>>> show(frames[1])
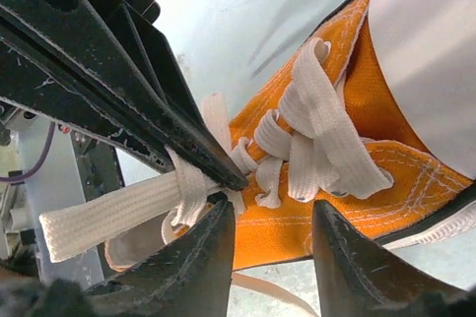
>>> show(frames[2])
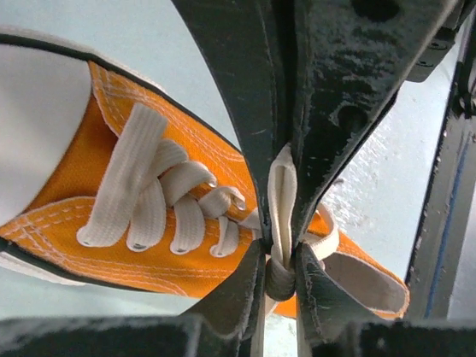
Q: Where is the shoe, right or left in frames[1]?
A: right
